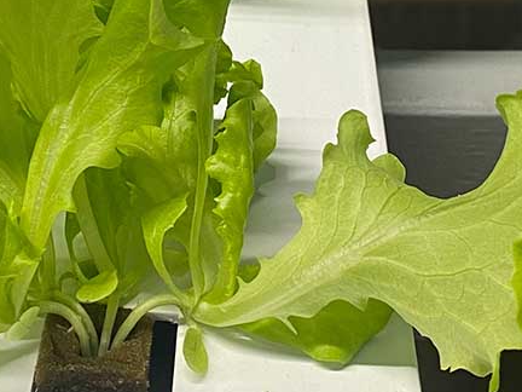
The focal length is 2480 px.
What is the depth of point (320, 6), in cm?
66.1
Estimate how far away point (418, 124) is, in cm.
64.8
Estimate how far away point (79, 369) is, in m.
0.523
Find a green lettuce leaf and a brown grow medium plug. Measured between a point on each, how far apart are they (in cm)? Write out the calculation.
Green lettuce leaf: pixel (423, 242), depth ≈ 50.5 cm
Brown grow medium plug: pixel (92, 369), depth ≈ 52.1 cm
Offset in the image plane ≈ 7.4 cm
Depth offset = 52.1 - 50.5 = 1.6 cm
Straight-line distance = √(offset in the image plane² + depth offset²) = √(7.4² + 1.6²) = 7.6 cm
